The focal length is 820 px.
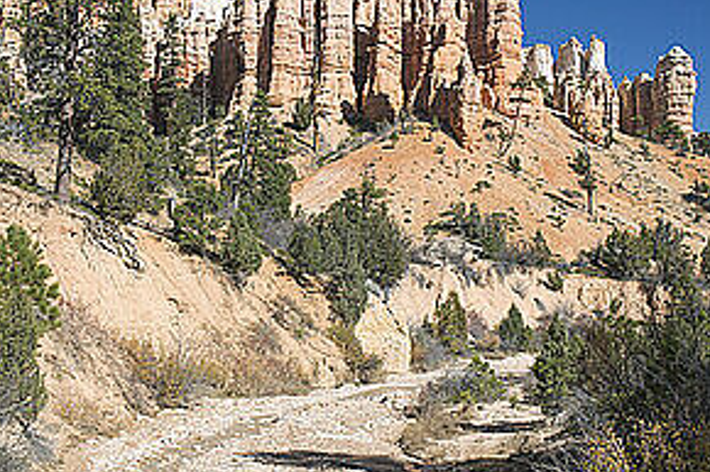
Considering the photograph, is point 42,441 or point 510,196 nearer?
point 42,441

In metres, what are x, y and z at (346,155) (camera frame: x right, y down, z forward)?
(-0.70, -7.26, 72.59)

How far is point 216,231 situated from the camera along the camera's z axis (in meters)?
36.1

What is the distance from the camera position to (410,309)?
45.3 m

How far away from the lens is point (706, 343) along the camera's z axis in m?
12.3

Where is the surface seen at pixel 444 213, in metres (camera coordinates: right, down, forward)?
(6.85, -1.73, 61.88)

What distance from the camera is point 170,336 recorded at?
27717 mm

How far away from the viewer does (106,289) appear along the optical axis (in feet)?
86.7

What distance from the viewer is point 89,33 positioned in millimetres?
27279

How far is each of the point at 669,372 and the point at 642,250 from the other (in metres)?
42.5

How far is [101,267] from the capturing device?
88.1ft

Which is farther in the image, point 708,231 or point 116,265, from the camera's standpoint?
point 708,231

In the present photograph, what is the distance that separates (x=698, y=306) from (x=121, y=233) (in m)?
20.4

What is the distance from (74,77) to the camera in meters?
26.3

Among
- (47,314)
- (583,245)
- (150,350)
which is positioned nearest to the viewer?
(47,314)

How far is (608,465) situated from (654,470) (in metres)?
0.58

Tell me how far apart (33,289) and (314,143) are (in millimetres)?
60325

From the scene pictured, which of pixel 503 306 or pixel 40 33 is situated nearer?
pixel 40 33

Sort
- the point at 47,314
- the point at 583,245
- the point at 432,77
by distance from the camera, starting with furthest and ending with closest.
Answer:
the point at 432,77 → the point at 583,245 → the point at 47,314

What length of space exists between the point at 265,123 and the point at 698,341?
48608 mm

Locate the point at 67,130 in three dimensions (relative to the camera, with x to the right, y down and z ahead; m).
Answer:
(-9.44, -3.51, 27.34)

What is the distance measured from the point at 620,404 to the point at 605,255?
45.6 metres

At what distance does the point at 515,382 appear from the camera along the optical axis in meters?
29.6
